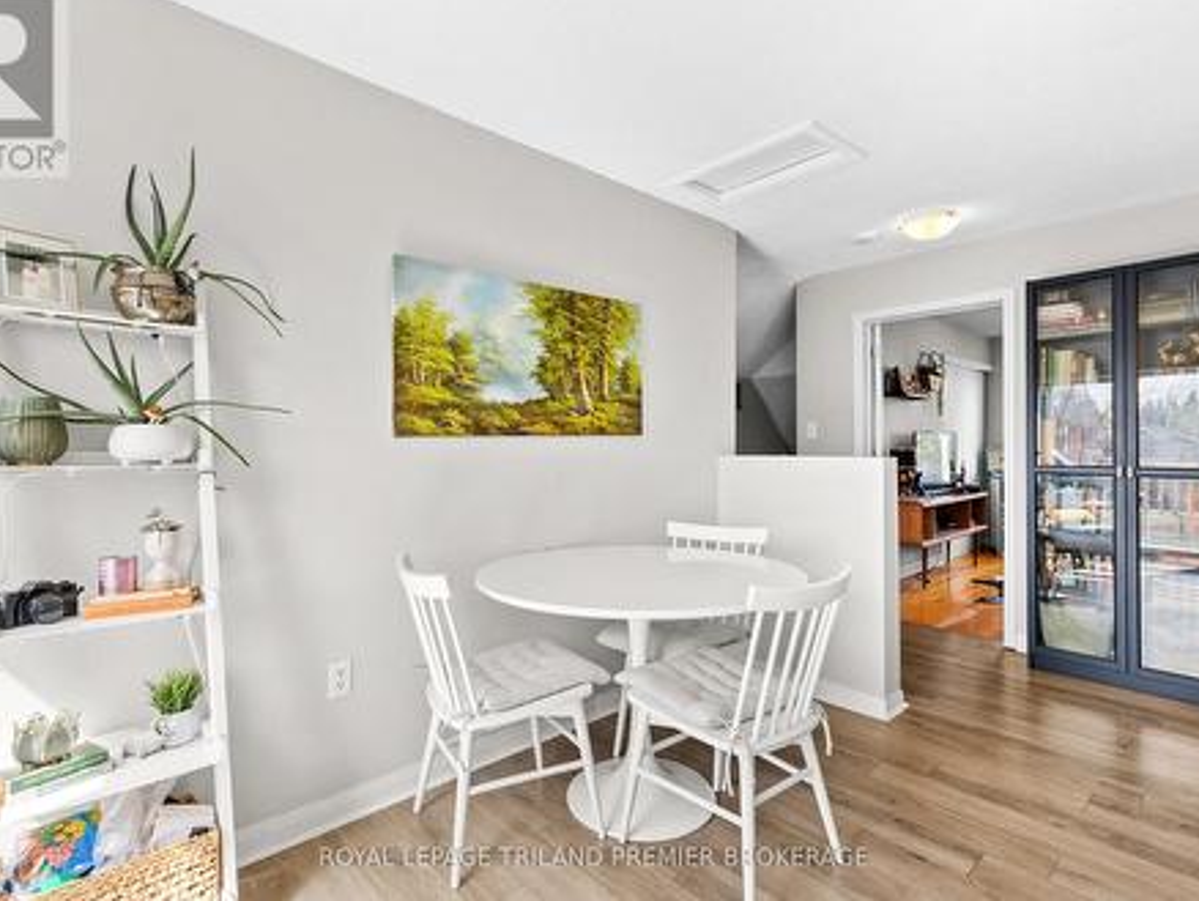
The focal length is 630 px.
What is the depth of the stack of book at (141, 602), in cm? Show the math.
Opposite edges: (81, 609), (201, 595)
Real span ≈ 27.7 cm
Apparent span = √((201 - 81)² + (609 - 595)²) = 121 px
Depth = focal length × real span / apparent span = 630 × 27.7 / 121 = 144.2 cm
